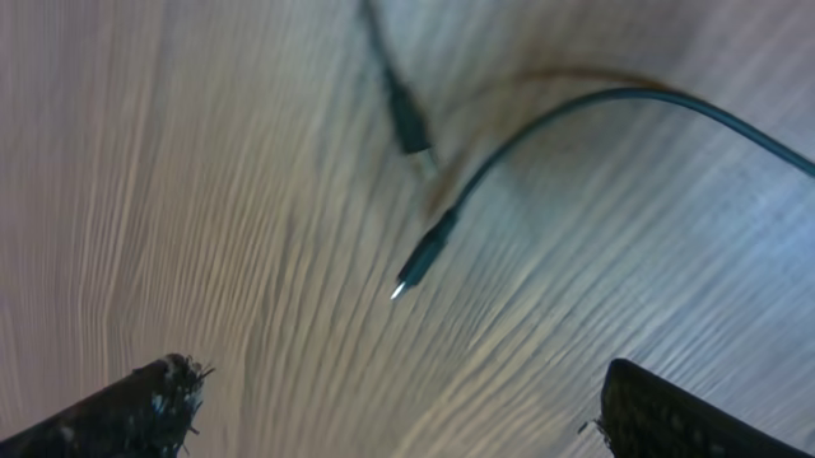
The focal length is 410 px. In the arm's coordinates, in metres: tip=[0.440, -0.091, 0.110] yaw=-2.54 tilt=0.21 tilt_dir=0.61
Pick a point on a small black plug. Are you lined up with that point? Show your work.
Small black plug: pixel (431, 246)
Spot straight below the gripper: (455, 202)
Error right in the image ≈ -0.011 m
Error up in the image ≈ -0.024 m
Image right, in the arm's axes = (cos(yaw), sin(yaw)) = (cos(-2.54), sin(-2.54)) = (-0.824, -0.566)
Image up, in the arm's axes = (-sin(yaw), cos(yaw)) = (0.566, -0.824)
Move = error right · image right + error up · image up = -0.011 · (-0.824, -0.566) + (-0.024) · (0.566, -0.824) = (-0.005, 0.026) m
Goal = tip + move = (0.440, -0.091) + (-0.005, 0.026) = (0.435, -0.065) m
Length of the move = √((-0.005)² + 0.026²) = 0.026 m
Lined up (within 0.02 m)? 0.026 ≥ 0.02, so no
